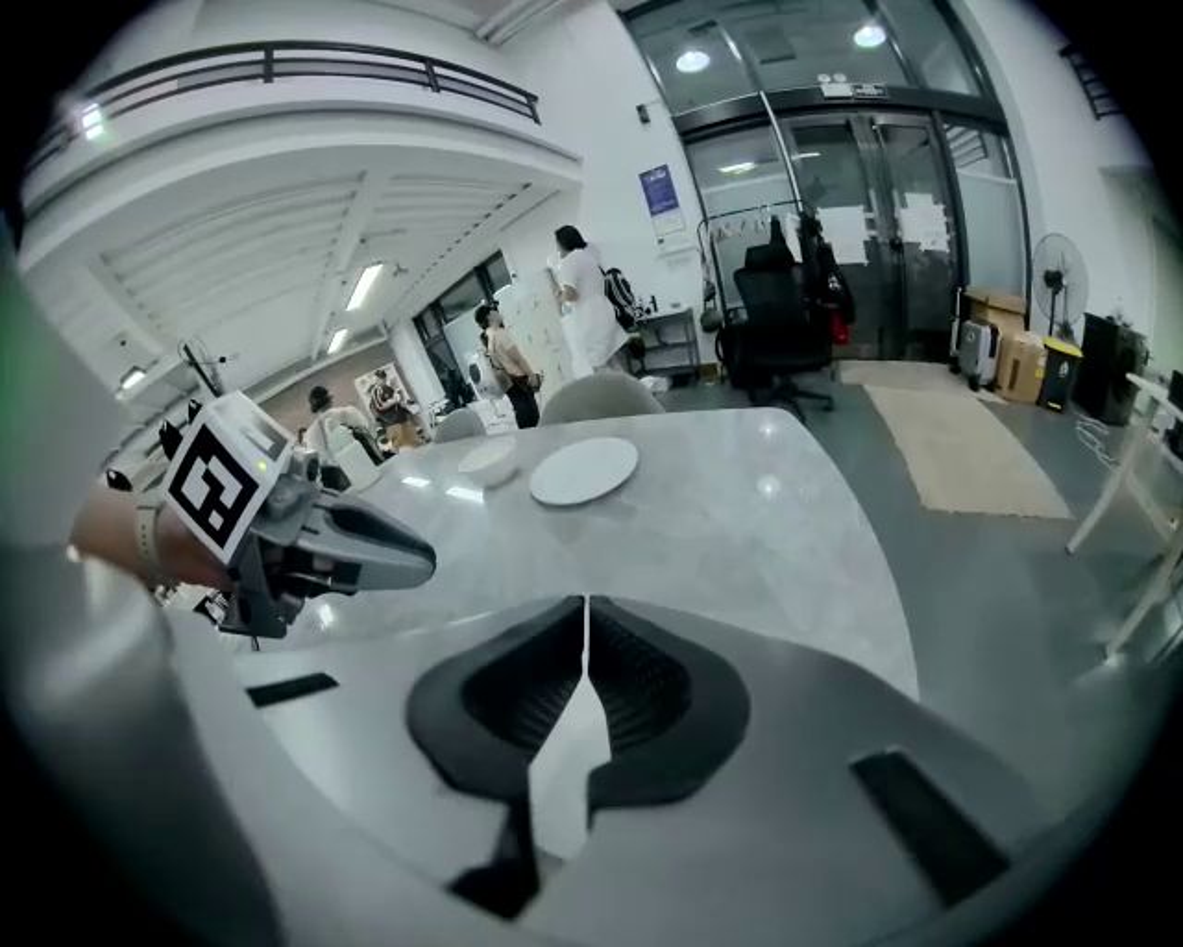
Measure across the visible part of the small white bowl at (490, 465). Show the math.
Actual size ≈ 8.6 cm
Edges: (468, 478), (515, 449)
Apparent size = √((515 − 468)² + (478 − 449)²) = 55 px
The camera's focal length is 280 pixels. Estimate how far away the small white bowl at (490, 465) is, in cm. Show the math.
Distance from the camera = focal length × actual size / apparent size = 280 × 8.6 / 55 = 43.8 cm
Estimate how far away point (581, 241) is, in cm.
188.8
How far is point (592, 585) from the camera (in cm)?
23.2
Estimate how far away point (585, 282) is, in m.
1.946
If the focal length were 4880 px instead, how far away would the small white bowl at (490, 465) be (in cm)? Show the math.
Distance from the camera = focal length × actual size / apparent size = 4880 × 8.6 / 55 = 763.1 cm
